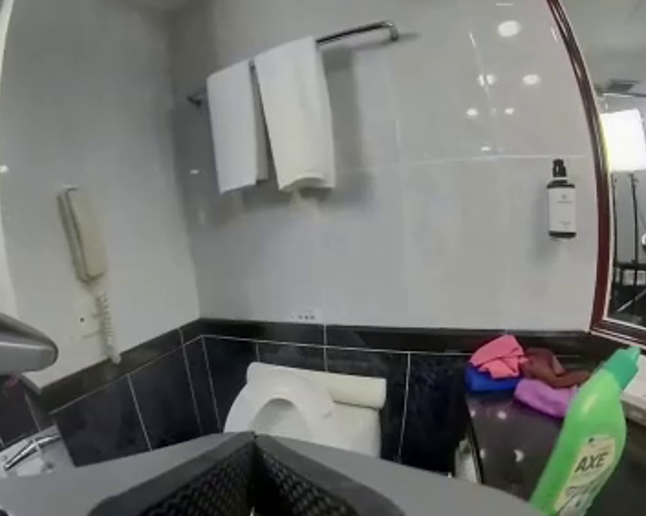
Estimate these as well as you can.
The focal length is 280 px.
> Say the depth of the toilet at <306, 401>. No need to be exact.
0.56m
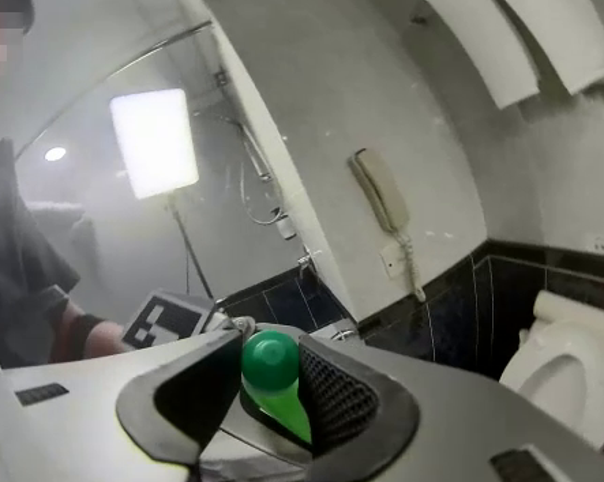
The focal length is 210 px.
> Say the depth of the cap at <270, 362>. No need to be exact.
0.09m
